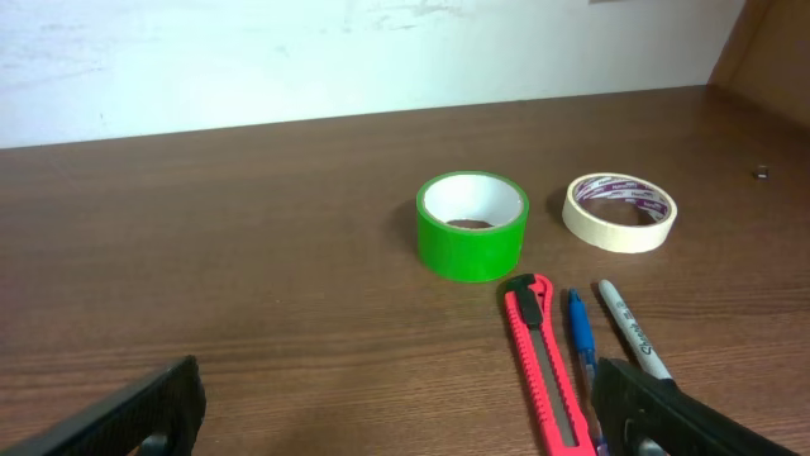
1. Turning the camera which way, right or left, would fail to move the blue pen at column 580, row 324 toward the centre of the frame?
left
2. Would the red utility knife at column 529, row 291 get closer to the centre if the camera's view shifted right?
yes
